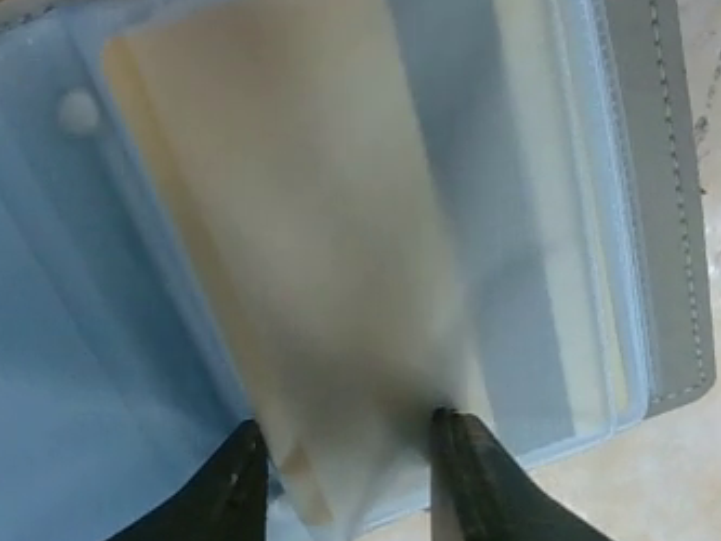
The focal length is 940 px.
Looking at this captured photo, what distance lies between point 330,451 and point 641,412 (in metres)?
0.059

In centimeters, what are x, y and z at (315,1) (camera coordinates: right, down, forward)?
(-0.6, -3.4, 12.1)

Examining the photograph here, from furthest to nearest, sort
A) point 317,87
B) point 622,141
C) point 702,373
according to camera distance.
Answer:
1. point 702,373
2. point 622,141
3. point 317,87

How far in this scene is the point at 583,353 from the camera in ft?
0.511

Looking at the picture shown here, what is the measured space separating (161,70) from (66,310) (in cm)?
3.7

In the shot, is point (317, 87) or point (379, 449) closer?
point (317, 87)

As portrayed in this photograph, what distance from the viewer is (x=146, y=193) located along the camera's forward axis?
0.127 m

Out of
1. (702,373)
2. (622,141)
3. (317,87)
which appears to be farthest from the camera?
(702,373)

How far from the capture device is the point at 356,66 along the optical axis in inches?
4.93

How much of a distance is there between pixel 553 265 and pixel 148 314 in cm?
6.2

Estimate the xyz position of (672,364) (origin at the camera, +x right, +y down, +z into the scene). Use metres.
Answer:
(0.056, 0.017, 0.167)

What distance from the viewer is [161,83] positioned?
0.392 ft

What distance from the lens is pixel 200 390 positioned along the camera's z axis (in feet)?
0.465

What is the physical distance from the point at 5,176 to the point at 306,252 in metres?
0.041

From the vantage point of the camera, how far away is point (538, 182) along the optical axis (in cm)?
14.0

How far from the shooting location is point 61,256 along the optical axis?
0.423 ft

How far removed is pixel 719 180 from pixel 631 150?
20 millimetres

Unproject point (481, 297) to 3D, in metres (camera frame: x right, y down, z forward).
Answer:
(0.019, 0.004, 0.145)

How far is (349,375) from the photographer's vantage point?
0.143 m

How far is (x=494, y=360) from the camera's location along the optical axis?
150mm

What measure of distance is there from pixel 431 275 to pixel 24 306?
58 millimetres

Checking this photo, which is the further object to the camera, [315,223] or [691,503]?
[691,503]

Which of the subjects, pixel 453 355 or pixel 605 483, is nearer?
pixel 453 355
